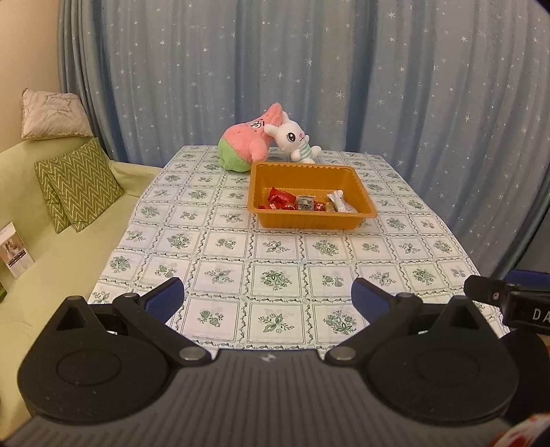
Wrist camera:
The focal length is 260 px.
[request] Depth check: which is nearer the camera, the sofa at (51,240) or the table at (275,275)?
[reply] table
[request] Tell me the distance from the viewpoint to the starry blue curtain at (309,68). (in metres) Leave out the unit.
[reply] 0.880
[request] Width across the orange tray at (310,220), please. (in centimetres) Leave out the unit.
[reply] 27.6
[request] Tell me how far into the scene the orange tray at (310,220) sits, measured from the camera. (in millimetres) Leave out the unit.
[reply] 535
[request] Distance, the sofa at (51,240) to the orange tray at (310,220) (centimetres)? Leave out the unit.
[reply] 121.5
